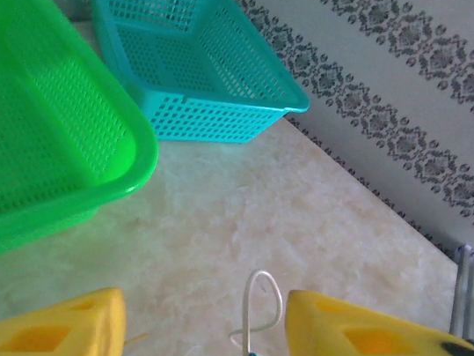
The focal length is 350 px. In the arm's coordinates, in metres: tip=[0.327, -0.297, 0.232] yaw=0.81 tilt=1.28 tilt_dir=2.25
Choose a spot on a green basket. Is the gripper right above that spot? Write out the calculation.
Green basket: pixel (39, 139)
Going straight down, the gripper lands: below the picture
Error right in the picture ~ -0.107 m
Error up in the picture ~ 0.252 m
Picture right, in the arm's axes = (cos(yaw), sin(yaw)) = (cos(0.81), sin(0.81)) = (0.689, 0.724)
Picture up, in the arm's axes = (-sin(yaw), cos(yaw)) = (-0.724, 0.689)
Move = error right * picture right + error up * picture up = -0.107 * (0.689, 0.724) + 0.252 * (-0.724, 0.689) = (-0.256, 0.096) m
Target = tip + move = (0.327, -0.297) + (-0.256, 0.096) = (0.071, -0.201) m
Distance to move = sqrt((-0.256)**2 + 0.096**2) = 0.273 m
Lined up (within 0.02 m)? 0.273 >= 0.02, so no
